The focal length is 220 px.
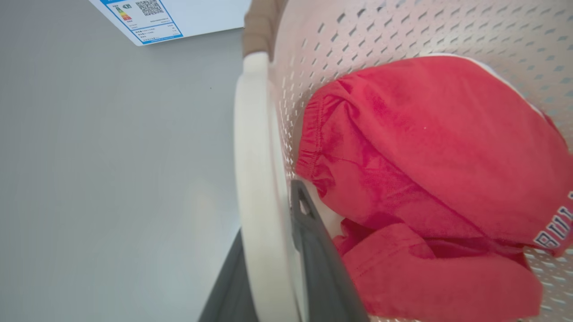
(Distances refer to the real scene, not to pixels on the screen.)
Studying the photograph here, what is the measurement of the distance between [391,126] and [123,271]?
0.28m

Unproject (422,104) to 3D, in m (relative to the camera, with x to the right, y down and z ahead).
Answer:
(0.112, -0.053, 0.177)

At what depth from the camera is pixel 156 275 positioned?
0.675 feet

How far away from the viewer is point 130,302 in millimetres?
204

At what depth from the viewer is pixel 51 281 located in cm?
20.4

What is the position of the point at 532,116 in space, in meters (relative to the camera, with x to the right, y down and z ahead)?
(0.184, -0.040, 0.154)

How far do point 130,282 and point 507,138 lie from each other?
345 mm

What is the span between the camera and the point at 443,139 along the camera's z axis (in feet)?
0.58

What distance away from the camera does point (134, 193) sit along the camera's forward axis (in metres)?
0.20

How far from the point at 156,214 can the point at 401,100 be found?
23.8cm

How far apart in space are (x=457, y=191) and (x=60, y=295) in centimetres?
37.4

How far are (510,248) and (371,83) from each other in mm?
176

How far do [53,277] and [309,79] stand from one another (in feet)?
1.00

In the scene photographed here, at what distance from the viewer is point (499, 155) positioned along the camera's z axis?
163 millimetres

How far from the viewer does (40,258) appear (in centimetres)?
20.3

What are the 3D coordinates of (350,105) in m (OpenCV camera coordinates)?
(0.056, -0.055, 0.188)

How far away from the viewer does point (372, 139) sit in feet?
0.60

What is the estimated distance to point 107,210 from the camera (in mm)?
202
